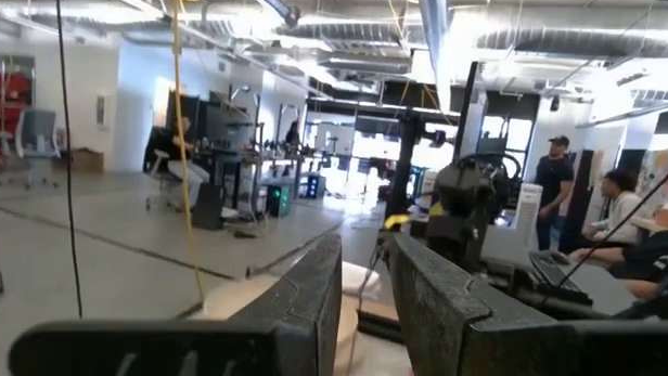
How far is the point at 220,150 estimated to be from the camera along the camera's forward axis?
407.6 centimetres

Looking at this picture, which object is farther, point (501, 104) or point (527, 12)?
point (501, 104)

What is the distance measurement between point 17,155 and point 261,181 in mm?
3111

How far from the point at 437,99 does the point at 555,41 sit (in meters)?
1.728

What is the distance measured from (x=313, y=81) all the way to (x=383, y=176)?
1751 millimetres

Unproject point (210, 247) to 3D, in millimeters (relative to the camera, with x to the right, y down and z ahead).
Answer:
(-1205, 583, 3425)

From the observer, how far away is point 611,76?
447.7cm

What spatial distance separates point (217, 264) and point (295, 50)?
341.8 cm

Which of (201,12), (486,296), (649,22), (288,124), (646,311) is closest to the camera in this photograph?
(486,296)

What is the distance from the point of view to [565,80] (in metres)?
4.615

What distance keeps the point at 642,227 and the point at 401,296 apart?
10.441ft

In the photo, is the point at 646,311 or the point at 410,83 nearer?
the point at 646,311

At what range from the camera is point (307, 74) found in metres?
5.199

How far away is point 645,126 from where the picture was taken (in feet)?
15.058

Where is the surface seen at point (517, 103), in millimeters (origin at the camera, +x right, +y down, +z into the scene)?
(2642, -1217, 5028)

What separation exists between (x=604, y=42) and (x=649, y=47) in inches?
15.72

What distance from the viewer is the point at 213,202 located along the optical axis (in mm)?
3977

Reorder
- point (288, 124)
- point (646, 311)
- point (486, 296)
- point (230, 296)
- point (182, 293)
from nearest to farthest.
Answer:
1. point (486, 296)
2. point (230, 296)
3. point (646, 311)
4. point (182, 293)
5. point (288, 124)

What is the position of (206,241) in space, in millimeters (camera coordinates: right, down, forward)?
(-1302, 542, 3573)

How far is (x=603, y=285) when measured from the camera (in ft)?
3.607

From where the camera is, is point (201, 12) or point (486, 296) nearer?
point (486, 296)

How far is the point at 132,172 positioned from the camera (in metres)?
5.492

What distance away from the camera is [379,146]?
16.803 feet
